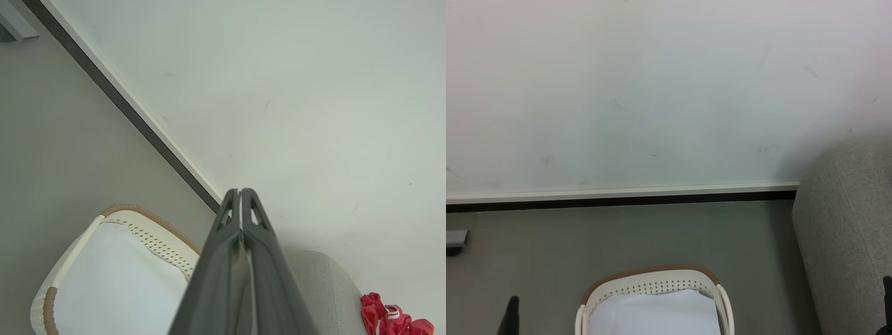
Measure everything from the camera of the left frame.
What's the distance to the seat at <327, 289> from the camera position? 22.1in.
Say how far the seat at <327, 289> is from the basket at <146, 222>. 19.2in.
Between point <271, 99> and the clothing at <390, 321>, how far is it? 24.5in.
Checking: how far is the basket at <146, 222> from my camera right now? 17.6in.
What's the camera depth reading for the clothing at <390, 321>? 19.7in.
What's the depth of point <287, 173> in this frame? 26.8in.
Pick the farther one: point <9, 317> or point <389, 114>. Point <389, 114>.
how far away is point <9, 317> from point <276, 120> 25.8in.
